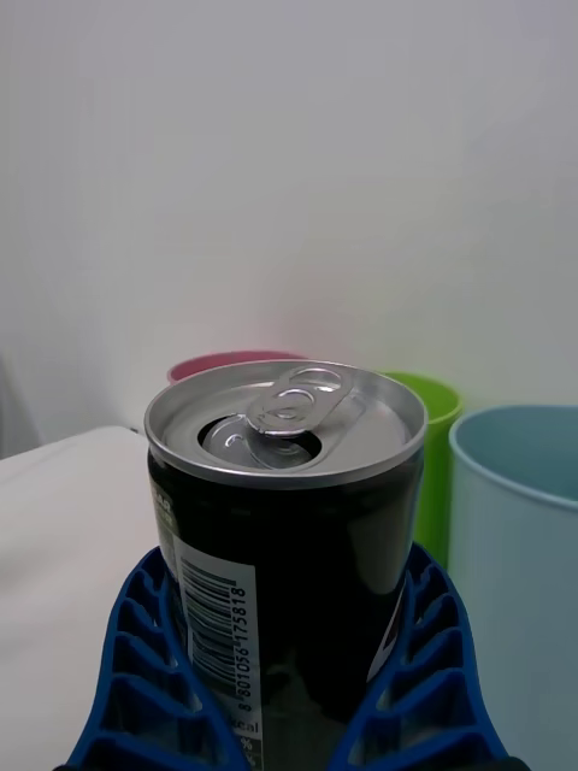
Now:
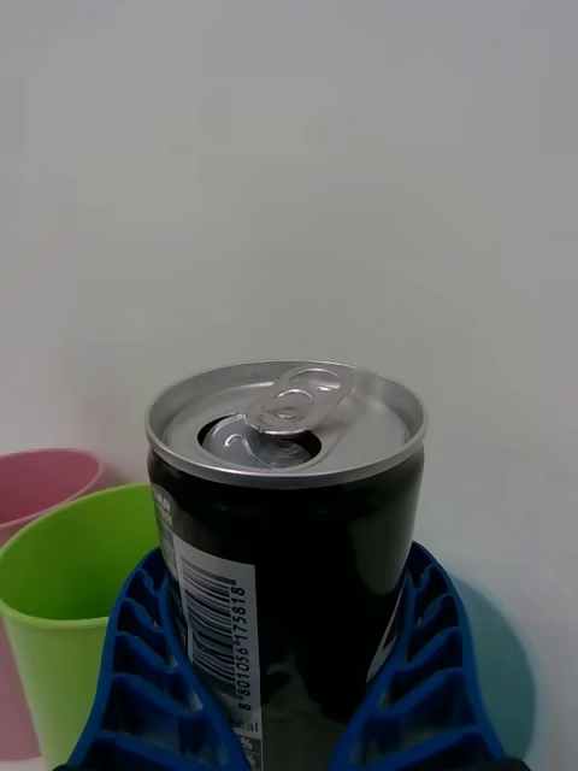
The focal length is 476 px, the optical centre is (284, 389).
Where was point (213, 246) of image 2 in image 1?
[444, 171]
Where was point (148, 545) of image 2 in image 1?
hidden
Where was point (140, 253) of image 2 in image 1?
[370, 180]
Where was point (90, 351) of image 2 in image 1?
[306, 266]
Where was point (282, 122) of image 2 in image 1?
[528, 63]
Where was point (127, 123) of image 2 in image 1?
[373, 71]
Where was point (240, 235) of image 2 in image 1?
[472, 161]
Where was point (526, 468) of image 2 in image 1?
out of view
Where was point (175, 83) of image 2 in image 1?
[427, 35]
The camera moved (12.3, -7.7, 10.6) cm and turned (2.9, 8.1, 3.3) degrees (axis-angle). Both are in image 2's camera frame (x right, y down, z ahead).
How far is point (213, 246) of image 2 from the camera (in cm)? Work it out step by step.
Same point in image 1: (444, 171)
Lens distortion: small
With the camera's turn undone = (444, 171) rotated by (-2.9, -8.1, -3.3) degrees = (358, 200)
Disparity in x = 358 - 213 = 145 px
Pixels from centre = 358 - 284 = 74 px
Depth = (focal length × move right - pixels from centre × move ahead) / disparity = (476 × 12.3 - 74 × 10.6) / 145 = (5854.8 - 784.4) / 145 = 5070.4 / 145 = 35.0 cm
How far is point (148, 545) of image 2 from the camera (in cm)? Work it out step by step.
Same point in image 1: hidden, so can't triangulate
Estimated depth ≈ 40.6 cm
